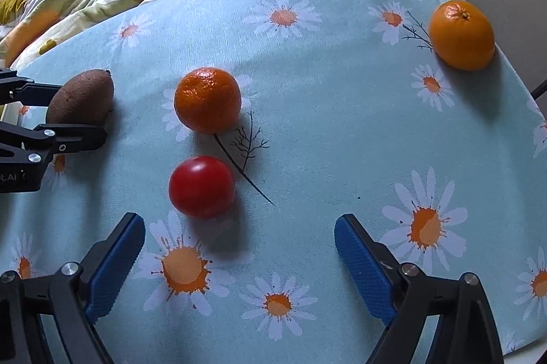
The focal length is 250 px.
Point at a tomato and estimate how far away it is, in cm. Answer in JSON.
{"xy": [202, 193], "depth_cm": 11.1}
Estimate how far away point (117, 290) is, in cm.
7.8
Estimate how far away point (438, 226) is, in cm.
10.1
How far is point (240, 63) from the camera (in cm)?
16.7
